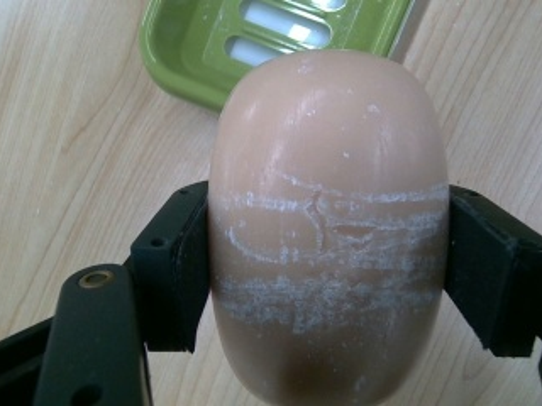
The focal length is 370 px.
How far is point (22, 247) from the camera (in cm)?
19.1
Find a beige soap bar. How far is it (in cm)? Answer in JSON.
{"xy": [329, 185], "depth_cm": 6.4}
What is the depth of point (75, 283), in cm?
6.4
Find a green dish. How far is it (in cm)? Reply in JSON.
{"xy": [192, 31], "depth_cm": 15.0}
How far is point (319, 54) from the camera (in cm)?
7.3
